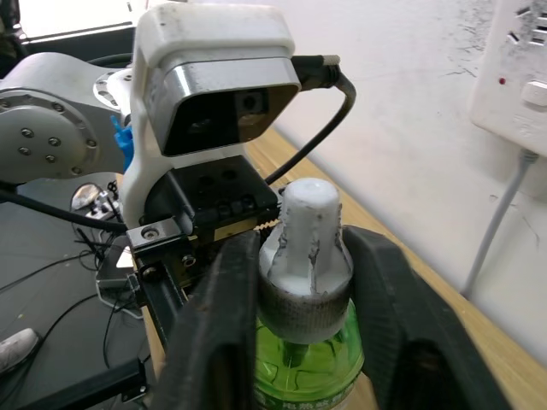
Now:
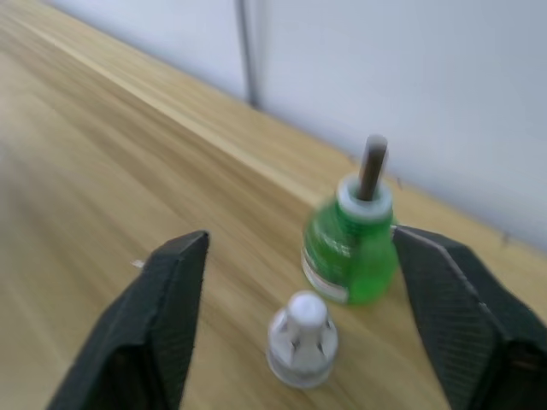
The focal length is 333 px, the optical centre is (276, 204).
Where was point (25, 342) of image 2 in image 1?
out of view
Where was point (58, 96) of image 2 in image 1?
hidden
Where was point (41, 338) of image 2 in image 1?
out of view
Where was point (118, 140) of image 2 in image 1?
hidden
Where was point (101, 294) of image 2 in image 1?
out of view
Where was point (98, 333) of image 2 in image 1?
on the gripper
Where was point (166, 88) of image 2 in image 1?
hidden
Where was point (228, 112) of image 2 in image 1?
hidden
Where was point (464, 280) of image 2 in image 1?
on the gripper
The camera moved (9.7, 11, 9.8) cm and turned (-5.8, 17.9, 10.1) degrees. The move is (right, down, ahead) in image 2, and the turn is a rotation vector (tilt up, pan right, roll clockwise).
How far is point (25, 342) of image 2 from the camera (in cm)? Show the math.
Same point in image 1: out of view, so can't triangulate
Depth ≈ 15.2 cm
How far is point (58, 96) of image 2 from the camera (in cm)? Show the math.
Same point in image 1: hidden, so can't triangulate
Depth ≈ 31.6 cm
